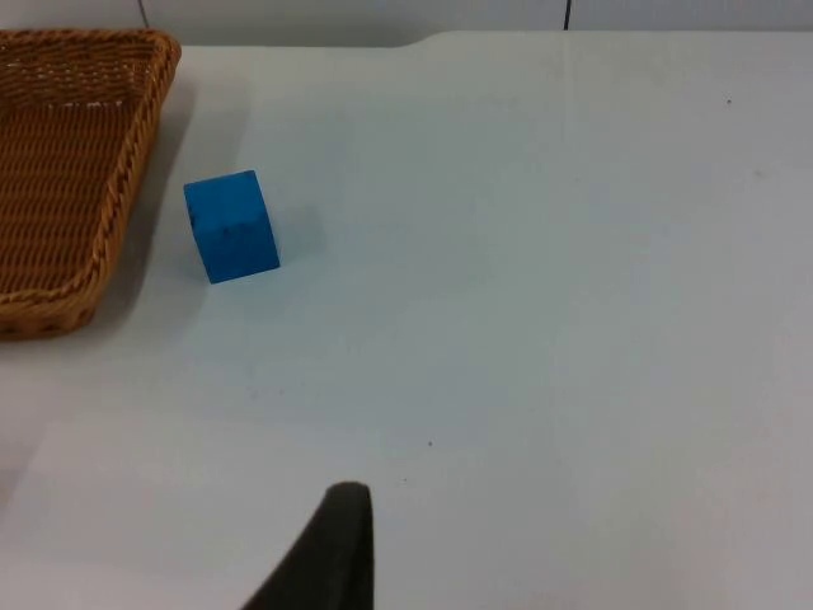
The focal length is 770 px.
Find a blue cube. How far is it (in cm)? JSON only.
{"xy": [231, 228], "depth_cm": 50.0}
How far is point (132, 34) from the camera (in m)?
0.61
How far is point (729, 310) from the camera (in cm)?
49.9
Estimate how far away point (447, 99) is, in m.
0.66
